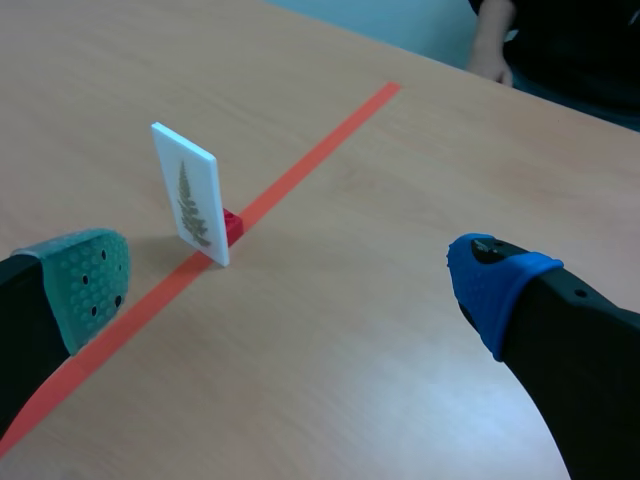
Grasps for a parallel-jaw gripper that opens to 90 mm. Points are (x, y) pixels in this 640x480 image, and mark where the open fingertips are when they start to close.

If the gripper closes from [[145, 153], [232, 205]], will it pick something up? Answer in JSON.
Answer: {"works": true}

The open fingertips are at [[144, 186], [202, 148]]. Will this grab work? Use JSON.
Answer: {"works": true}

